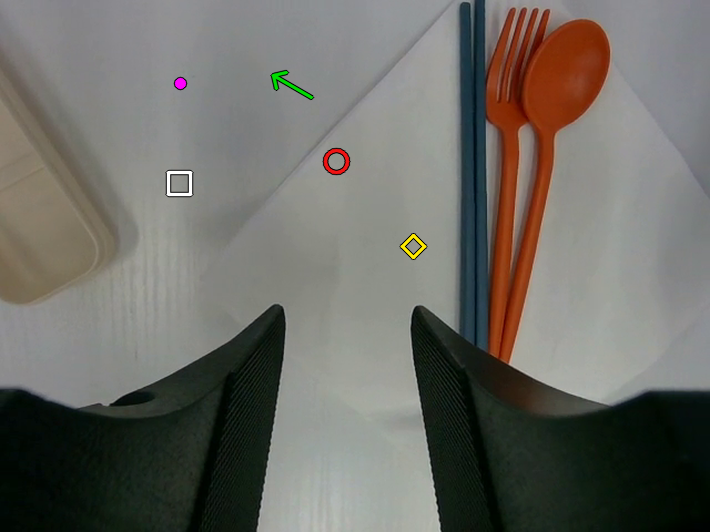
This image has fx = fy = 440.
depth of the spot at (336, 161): 19.7 cm.
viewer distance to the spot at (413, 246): 20.8 cm.
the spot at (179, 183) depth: 19.3 cm.
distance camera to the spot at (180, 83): 18.5 cm.
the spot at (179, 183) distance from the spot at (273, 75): 6.3 cm.
